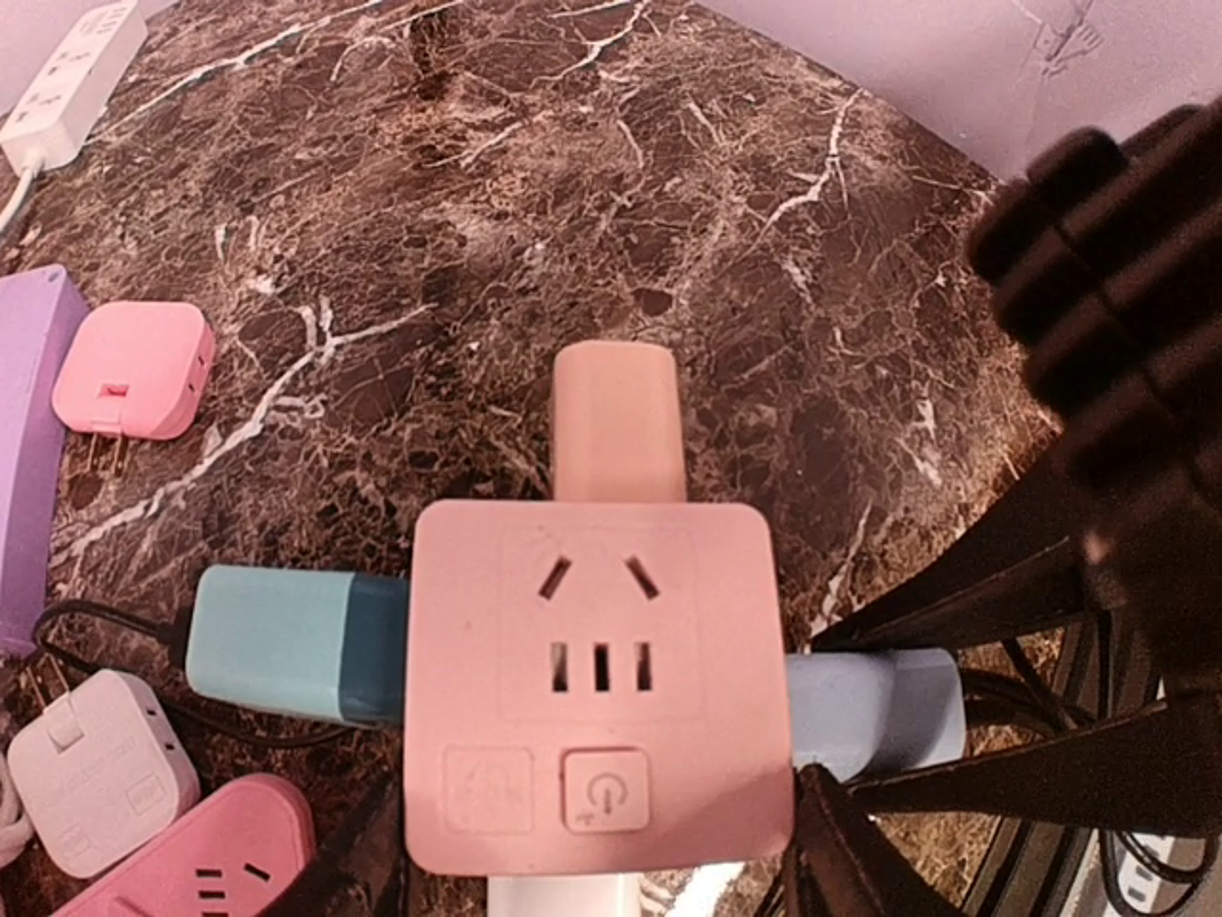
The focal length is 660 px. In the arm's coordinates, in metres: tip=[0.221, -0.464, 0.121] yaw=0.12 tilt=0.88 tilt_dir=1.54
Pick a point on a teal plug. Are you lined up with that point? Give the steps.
Teal plug: pixel (308, 644)
Where the gripper would land if lowered vertically: (610, 808)
Offset right in the picture ≈ -0.050 m
Offset up in the picture ≈ 0.025 m
Picture right, in the arm's axes = (cos(yaw), sin(yaw)) = (cos(0.12), sin(0.12)) = (0.993, 0.120)
Picture up, in the arm's axes = (-sin(yaw), cos(yaw)) = (-0.120, 0.993)
Move = offset right * picture right + offset up * picture up = -0.050 * (0.993, 0.120) + 0.025 * (-0.120, 0.993) = (-0.053, 0.019) m
Target = tip + move = (0.221, -0.464) + (-0.053, 0.019) = (0.168, -0.445) m
Distance to move = sqrt((-0.053)^2 + 0.019^2) = 0.056 m
Lined up (within 0.02 m)? 0.056 >= 0.02, so no
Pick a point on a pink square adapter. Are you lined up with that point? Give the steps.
Pink square adapter: pixel (134, 377)
Where the gripper would land if lowered vertically: (610, 808)
Offset right in the picture ≈ -0.165 m
Offset up in the picture ≈ 0.130 m
Picture right, in the arm's axes = (cos(yaw), sin(yaw)) = (cos(0.12), sin(0.12)) = (0.993, 0.120)
Picture up, in the arm's axes = (-sin(yaw), cos(yaw)) = (-0.120, 0.993)
Move = offset right * picture right + offset up * picture up = -0.165 * (0.993, 0.120) + 0.130 * (-0.120, 0.993) = (-0.179, 0.109) m
Target = tip + move = (0.221, -0.464) + (-0.179, 0.109) = (0.042, -0.355) m
Distance to move = sqrt((-0.179)^2 + 0.109^2) = 0.210 m
Lined up (within 0.02 m)? 0.210 >= 0.02, so no
